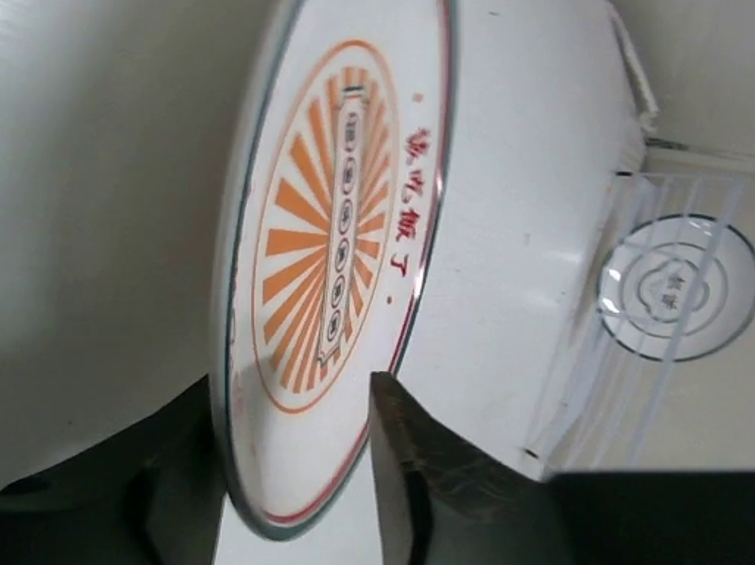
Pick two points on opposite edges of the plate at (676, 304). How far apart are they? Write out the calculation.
Real span ≈ 17.7 cm
Edge pixels: (681, 216), (681, 360)
Span in pixels = 360 - 216 = 144 px
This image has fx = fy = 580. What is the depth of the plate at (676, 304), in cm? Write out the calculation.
Distance = focal length * real span / span in pixels = 580 * 17.7 / 144 = 71.3 cm
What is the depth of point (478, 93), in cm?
26.8
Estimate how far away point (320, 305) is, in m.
0.170
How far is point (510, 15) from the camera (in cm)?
27.1
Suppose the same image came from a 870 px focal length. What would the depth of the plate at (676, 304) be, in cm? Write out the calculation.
Distance = focal length * real span / span in pixels = 870 * 17.7 / 144 = 106.9 cm
